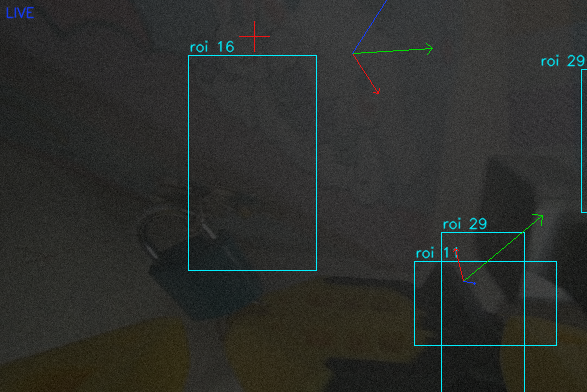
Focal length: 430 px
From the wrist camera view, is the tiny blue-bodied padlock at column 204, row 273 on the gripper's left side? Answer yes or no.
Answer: Yes
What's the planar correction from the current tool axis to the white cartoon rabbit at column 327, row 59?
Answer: Left 0.2 inches and up 2.0 inches
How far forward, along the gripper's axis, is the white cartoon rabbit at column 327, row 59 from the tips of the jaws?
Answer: Approx. 1.9 inches
